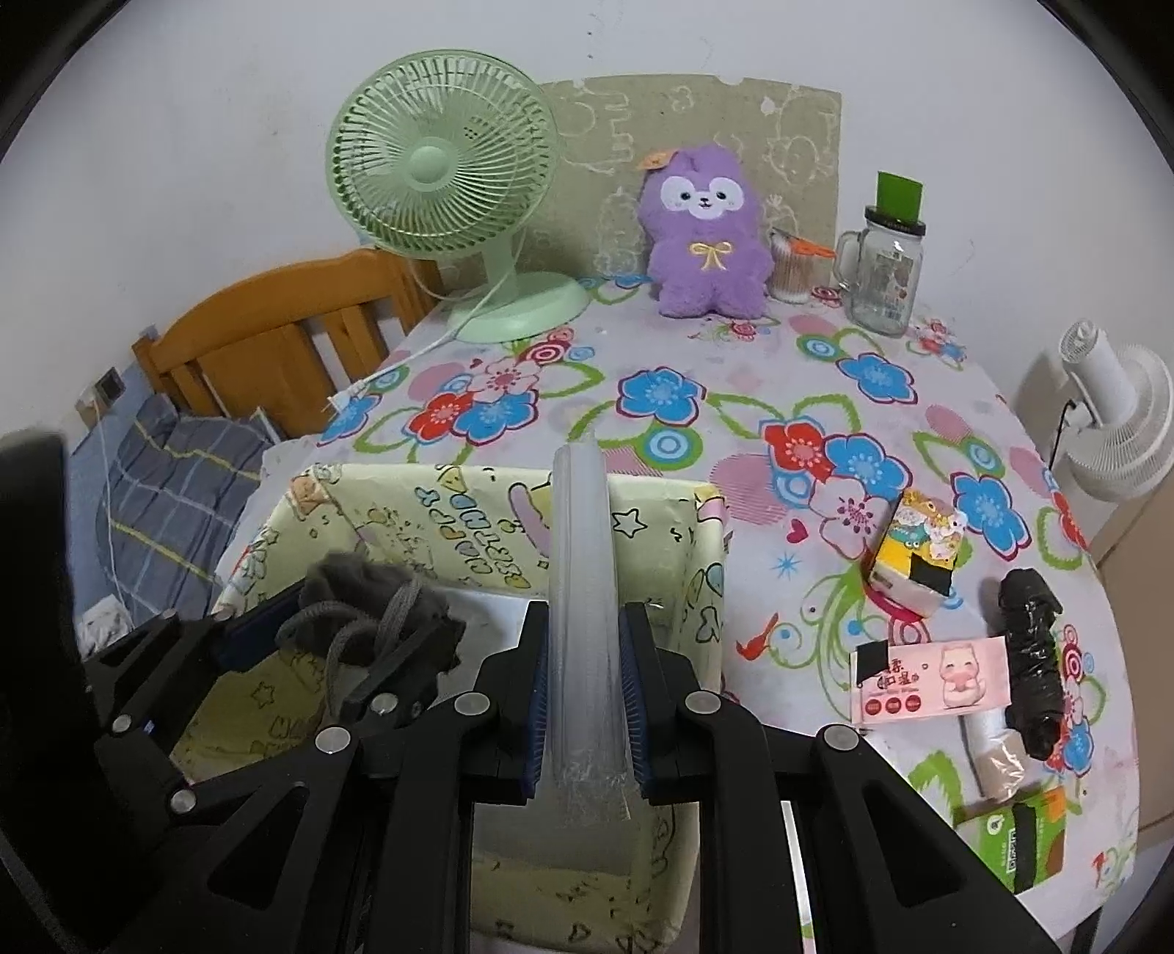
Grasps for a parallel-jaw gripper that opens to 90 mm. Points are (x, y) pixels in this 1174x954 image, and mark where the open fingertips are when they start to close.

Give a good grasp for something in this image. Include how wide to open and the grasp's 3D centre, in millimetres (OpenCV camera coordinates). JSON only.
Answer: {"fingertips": [[868, 527], [958, 582]], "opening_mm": 73, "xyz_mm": [203, 32, 222]}

